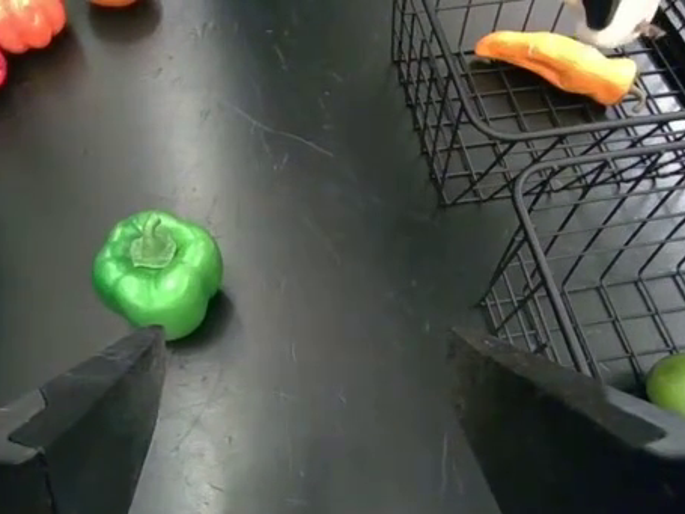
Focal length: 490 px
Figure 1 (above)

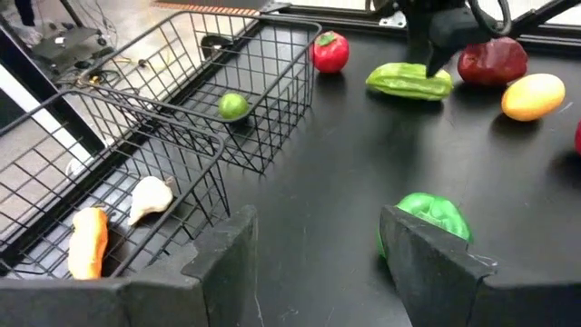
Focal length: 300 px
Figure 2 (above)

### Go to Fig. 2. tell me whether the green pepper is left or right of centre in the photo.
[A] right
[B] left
A

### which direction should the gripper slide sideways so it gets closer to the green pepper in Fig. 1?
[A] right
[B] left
B

